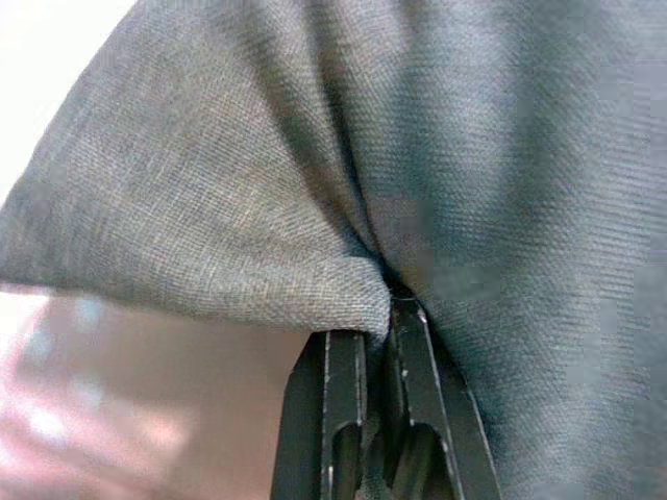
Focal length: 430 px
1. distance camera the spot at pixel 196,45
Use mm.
81 mm
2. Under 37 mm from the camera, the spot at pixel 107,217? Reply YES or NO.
NO
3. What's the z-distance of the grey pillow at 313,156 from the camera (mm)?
81 mm
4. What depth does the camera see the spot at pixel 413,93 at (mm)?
71 mm
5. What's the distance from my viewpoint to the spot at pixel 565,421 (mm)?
73 mm
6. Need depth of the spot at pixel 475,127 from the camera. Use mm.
71 mm
